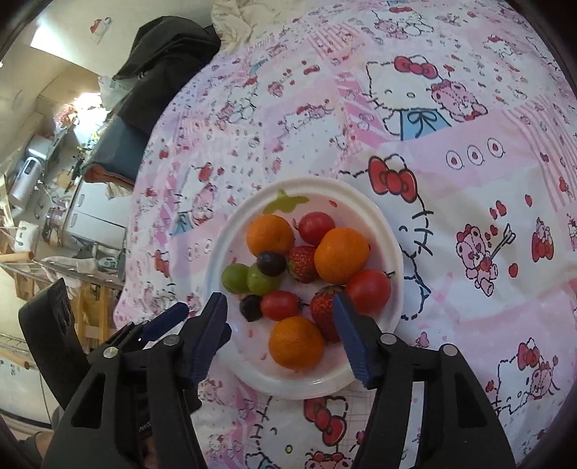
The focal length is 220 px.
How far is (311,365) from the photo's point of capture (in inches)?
5.96

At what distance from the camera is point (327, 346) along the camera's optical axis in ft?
0.548

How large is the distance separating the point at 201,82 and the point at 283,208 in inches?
19.31

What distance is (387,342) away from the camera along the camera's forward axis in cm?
7.0

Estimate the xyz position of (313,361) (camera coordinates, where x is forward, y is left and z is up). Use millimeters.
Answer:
(150, -26, -93)

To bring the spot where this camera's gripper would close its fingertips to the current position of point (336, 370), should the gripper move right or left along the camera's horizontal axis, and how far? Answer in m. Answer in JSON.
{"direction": "right", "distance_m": 0.042}

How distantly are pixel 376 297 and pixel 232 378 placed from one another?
177 mm

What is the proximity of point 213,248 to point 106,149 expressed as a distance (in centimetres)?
43.9

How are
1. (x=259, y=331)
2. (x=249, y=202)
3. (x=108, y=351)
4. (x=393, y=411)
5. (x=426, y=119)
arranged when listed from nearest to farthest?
(x=393, y=411), (x=108, y=351), (x=426, y=119), (x=259, y=331), (x=249, y=202)

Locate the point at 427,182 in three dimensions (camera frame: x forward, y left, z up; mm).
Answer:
(134, -110, 43)

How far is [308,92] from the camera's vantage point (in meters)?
0.250

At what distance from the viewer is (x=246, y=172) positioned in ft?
0.872

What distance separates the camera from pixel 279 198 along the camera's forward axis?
22.0cm

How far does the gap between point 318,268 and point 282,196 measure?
0.288 ft

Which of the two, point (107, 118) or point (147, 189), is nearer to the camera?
point (147, 189)

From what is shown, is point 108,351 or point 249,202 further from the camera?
point 249,202

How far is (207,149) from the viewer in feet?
1.124

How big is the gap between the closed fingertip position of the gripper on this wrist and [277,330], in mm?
47

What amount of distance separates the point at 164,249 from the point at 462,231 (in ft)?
1.188

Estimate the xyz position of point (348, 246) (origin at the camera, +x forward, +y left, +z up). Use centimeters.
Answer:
(14.8, -4.8, -0.5)

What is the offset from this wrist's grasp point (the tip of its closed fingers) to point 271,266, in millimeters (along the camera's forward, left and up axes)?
(54, 8, 14)

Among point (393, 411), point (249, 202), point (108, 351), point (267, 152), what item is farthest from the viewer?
point (267, 152)

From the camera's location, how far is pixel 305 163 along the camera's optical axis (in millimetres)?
213

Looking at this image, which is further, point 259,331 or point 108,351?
point 259,331

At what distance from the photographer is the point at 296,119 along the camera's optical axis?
247mm

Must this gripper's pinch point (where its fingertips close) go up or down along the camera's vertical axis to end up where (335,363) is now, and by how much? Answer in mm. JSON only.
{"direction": "down", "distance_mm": 60}

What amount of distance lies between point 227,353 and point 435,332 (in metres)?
0.184
